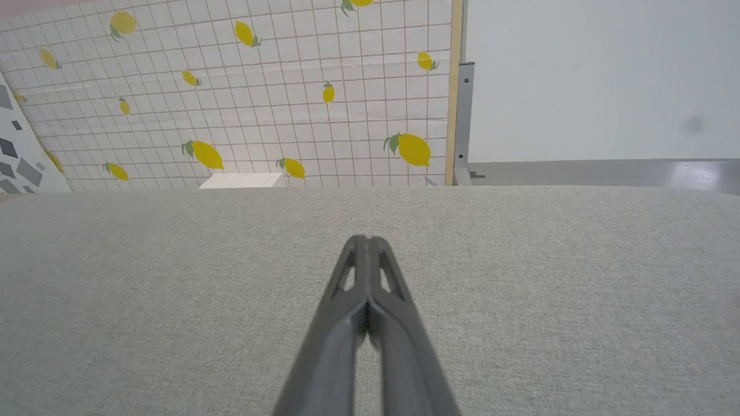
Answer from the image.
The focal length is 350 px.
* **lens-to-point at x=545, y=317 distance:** 23.8 cm
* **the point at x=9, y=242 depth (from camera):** 37.6 cm
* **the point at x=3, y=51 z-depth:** 89.7 cm
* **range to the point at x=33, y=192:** 117.2 cm
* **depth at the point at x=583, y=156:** 104.5 cm
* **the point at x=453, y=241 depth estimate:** 31.6 cm
